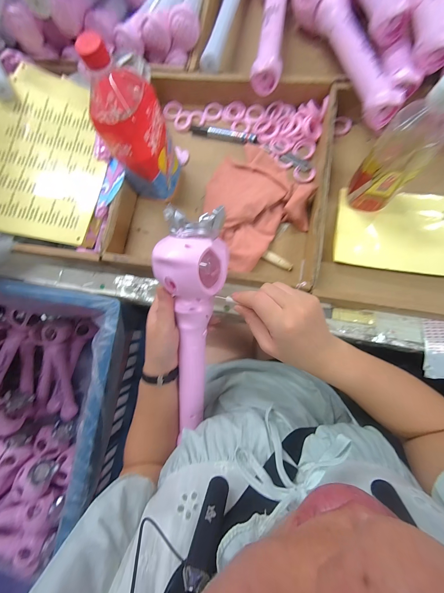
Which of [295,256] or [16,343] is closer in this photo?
[295,256]

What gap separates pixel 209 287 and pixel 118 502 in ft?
0.705

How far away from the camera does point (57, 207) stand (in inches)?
16.08

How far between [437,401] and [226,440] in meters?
0.264

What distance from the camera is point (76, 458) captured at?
1.235 ft

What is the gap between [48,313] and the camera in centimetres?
67.6

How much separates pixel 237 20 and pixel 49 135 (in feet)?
1.522

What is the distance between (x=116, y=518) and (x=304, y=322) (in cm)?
23.2

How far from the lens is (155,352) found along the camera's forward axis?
0.294 meters

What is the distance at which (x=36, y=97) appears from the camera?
0.432 m

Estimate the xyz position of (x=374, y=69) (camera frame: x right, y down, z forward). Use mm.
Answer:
(236, -350, 354)

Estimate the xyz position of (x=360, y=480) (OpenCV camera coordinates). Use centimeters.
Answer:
(12.7, 16.7, 20.9)

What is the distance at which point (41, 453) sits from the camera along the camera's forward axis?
2.272 ft

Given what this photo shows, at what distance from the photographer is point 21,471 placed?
25.68 inches

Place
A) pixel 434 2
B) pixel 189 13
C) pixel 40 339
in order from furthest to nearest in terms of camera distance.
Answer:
pixel 40 339
pixel 189 13
pixel 434 2

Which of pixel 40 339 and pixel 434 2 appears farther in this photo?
pixel 40 339

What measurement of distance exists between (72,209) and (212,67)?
0.361 metres

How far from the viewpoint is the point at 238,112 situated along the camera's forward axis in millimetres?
455

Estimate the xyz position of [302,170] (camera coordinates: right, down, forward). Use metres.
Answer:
(0.149, -0.233, 0.424)

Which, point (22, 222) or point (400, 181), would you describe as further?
point (22, 222)

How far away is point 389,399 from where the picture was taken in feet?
0.891

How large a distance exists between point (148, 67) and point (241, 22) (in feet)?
0.836

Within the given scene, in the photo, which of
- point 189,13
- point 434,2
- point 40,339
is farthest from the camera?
point 40,339
